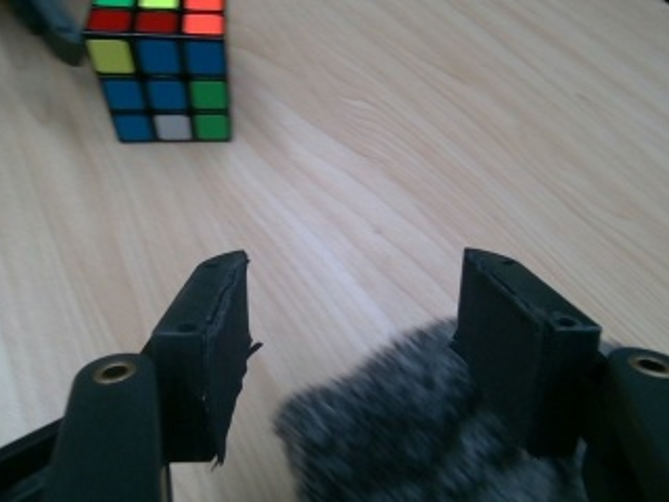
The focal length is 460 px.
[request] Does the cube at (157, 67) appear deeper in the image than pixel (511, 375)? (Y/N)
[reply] Y
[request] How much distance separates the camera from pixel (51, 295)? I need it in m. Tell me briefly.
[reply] The range from the camera to pixel (51, 295) is 0.169 metres.
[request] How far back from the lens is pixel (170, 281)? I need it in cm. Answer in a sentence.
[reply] From where the picture was taken, pixel (170, 281) is about 17.9 centimetres away.
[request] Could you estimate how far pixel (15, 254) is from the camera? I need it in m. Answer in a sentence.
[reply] The estimated depth of pixel (15, 254) from the camera is 0.176 metres.
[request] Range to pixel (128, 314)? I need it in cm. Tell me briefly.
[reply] In camera coordinates, pixel (128, 314) has a depth of 16.9 centimetres.
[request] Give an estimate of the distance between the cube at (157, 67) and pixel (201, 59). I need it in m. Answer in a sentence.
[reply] In the real scene, the cube at (157, 67) and pixel (201, 59) are separated by 0.019 metres, point to point.
